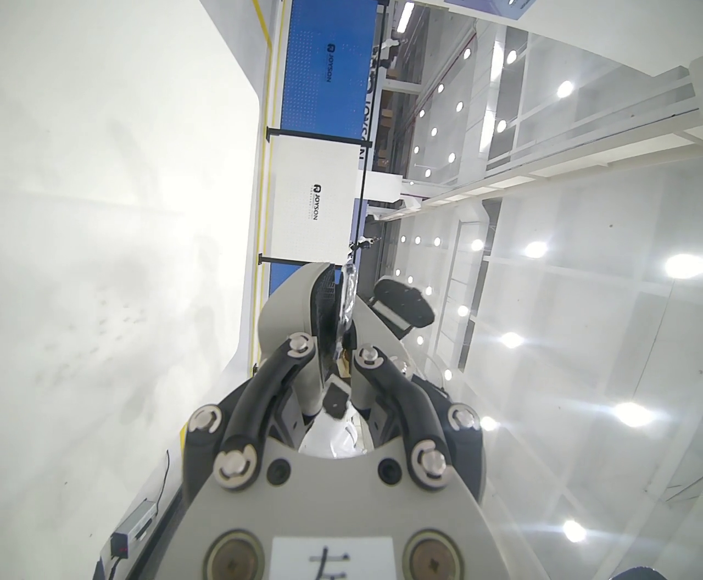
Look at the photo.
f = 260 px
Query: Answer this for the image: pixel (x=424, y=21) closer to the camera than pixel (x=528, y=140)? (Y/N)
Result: N
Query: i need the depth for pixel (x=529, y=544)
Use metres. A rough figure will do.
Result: 3.9 metres
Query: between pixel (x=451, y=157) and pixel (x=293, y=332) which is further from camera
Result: Pixel (x=451, y=157)
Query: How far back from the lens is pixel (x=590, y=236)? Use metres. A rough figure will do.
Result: 3.6 metres
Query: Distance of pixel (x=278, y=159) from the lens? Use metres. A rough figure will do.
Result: 2.9 metres
